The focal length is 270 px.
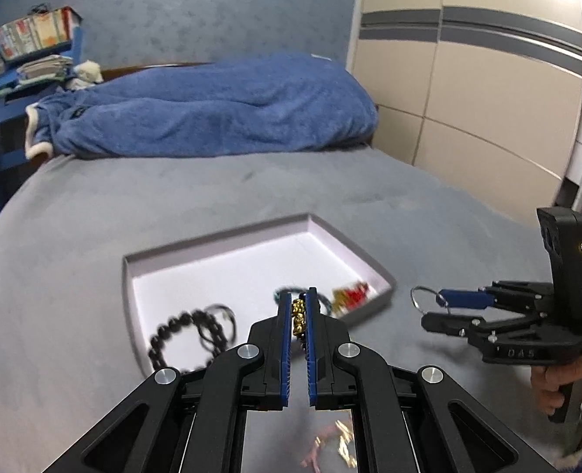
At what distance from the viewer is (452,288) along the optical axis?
0.355 metres

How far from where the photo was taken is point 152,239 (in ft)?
1.272

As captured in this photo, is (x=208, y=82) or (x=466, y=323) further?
(x=208, y=82)

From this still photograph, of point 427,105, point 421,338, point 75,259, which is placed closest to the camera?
point 421,338

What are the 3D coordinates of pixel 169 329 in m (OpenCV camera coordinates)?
(-0.126, 0.096, 0.245)

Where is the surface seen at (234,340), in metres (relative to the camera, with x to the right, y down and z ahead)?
(-0.058, 0.105, 0.255)

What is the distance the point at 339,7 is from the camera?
1.467m

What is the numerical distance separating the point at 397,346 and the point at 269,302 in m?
0.156

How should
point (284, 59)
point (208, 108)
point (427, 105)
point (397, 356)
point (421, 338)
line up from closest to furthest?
point (397, 356)
point (421, 338)
point (208, 108)
point (284, 59)
point (427, 105)

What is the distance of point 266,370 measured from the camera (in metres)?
0.074

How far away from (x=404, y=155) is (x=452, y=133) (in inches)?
15.45

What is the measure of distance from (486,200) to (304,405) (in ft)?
4.520

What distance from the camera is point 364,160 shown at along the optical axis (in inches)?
35.98

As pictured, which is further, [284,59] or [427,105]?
[427,105]

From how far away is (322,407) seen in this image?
6.5cm

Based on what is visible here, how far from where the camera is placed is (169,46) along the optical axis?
1.202 m

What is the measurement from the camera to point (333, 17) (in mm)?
1508

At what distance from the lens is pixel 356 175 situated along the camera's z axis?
76.8 centimetres

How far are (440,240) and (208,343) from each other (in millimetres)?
455

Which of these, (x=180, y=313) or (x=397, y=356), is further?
(x=180, y=313)

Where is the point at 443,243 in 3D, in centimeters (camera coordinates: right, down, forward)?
(29.8, 1.4, 46.8)

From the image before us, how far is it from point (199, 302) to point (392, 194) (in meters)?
0.556

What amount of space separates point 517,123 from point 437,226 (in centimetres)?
93.7
